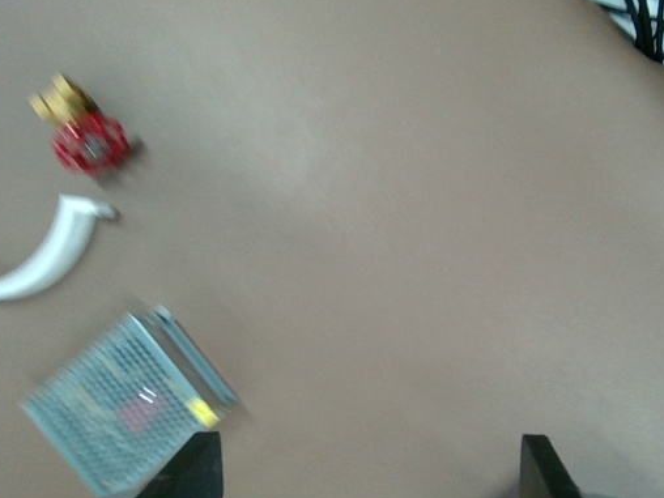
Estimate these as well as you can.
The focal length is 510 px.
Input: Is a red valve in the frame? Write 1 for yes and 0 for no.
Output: 1
